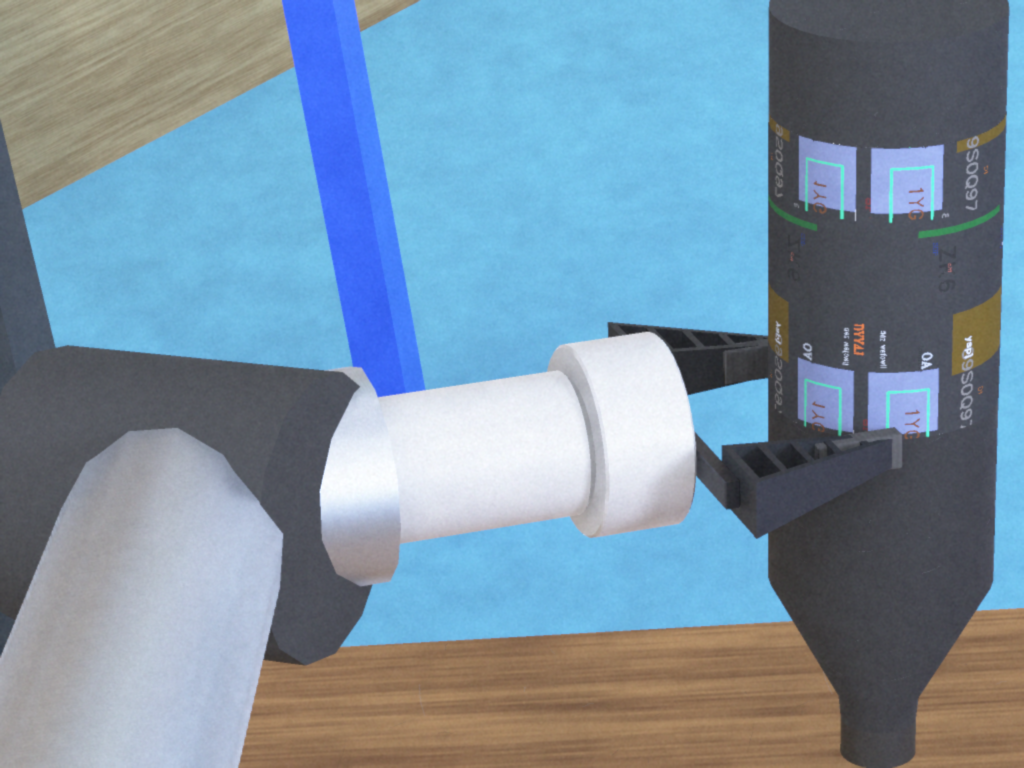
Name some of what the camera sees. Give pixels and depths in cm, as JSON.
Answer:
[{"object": "bottle", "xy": [887, 333], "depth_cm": 138.7}]

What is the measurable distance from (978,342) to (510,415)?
0.584ft

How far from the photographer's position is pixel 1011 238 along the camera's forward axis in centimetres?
357.1

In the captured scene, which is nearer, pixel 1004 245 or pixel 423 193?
pixel 1004 245

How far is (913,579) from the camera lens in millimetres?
1428

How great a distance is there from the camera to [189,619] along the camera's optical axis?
3.837 feet

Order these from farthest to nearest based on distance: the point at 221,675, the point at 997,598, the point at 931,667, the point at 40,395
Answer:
the point at 997,598 > the point at 931,667 > the point at 40,395 > the point at 221,675

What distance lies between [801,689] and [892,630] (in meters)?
0.21

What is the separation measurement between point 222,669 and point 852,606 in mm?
349

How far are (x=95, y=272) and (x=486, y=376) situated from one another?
0.49 metres

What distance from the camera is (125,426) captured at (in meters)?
1.33

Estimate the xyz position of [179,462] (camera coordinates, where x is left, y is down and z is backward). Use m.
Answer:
(0.114, 0.027, -1.291)

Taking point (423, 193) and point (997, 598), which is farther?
point (423, 193)

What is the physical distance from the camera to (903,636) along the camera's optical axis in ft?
4.73

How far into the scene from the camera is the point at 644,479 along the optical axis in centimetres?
138.3

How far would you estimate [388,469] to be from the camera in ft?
4.43

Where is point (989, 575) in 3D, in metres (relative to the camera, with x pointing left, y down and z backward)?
(-0.184, 0.074, -1.456)

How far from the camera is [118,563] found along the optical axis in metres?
1.20
